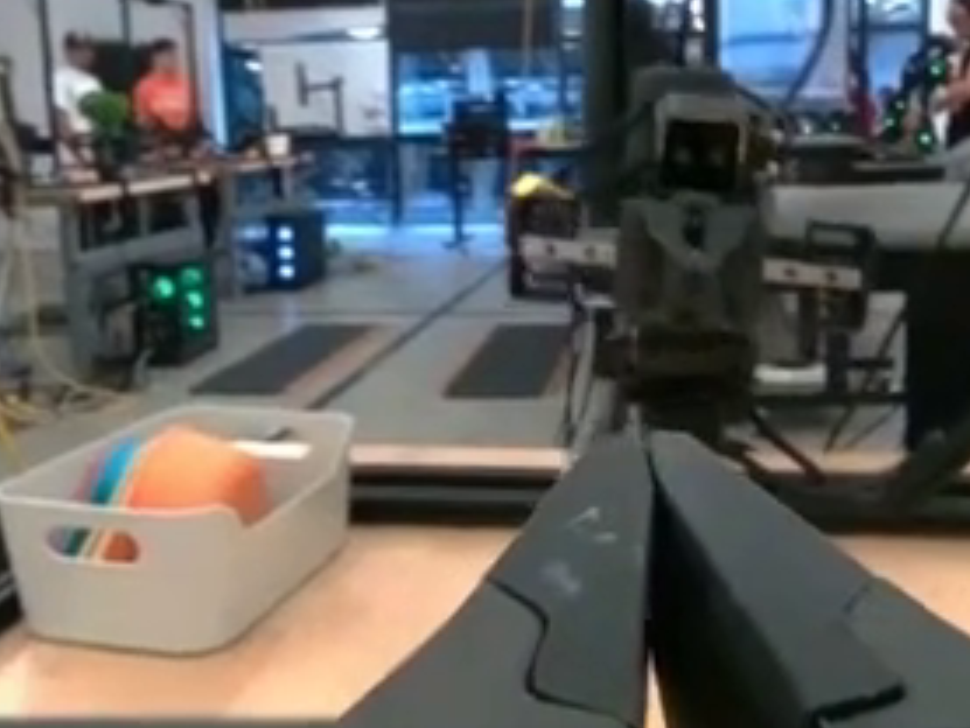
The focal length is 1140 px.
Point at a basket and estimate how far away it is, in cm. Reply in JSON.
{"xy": [169, 600], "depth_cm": 58.8}
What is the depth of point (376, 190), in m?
5.681
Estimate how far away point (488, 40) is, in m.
5.573
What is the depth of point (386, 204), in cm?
568.9
